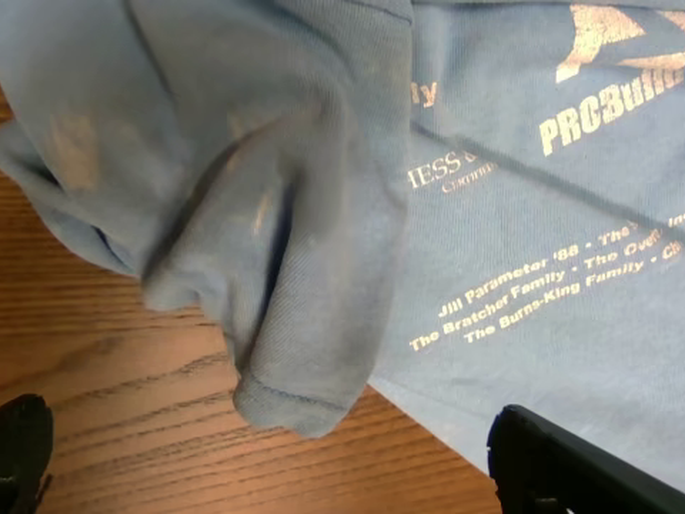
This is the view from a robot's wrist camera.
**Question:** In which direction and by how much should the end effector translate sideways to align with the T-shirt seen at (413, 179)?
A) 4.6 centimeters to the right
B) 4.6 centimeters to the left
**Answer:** A) 4.6 centimeters to the right

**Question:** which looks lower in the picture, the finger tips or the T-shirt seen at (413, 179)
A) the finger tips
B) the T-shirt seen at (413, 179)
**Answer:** A) the finger tips

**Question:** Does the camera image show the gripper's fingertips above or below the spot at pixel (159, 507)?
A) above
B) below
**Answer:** A) above

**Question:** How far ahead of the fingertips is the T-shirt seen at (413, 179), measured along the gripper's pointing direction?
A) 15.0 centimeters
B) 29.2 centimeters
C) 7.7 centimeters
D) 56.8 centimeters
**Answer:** C) 7.7 centimeters

